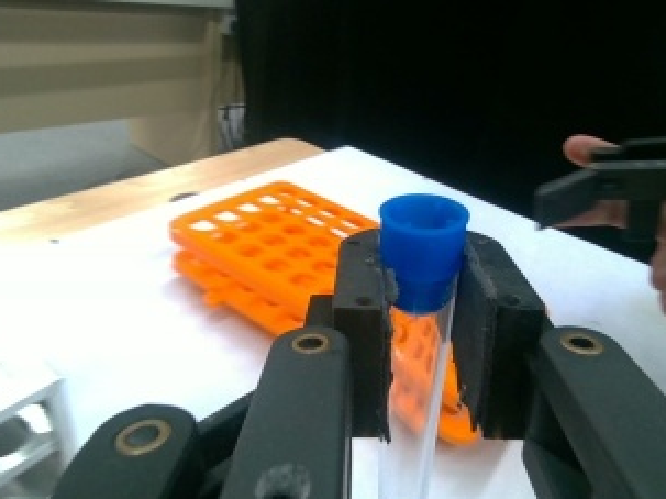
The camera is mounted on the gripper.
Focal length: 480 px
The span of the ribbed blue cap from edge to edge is 1.7 centimeters.
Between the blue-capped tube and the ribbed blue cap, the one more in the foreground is the ribbed blue cap.
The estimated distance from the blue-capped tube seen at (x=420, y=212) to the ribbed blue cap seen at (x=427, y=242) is 2.2 centimeters.
